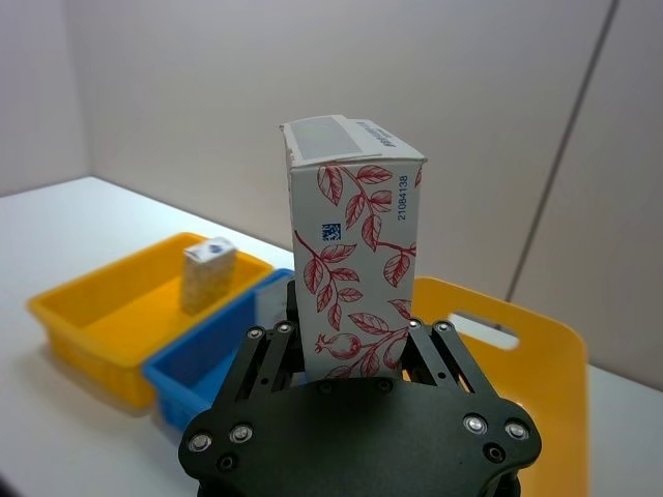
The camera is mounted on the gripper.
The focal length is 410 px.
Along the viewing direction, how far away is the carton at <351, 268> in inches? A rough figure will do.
5
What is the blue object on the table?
A plastic bin
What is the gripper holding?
A white box with red leaf print
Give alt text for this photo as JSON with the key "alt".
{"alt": "A black gripper holds a white box with a red leafy print, with yellow and blue bins on a white table behind it."}
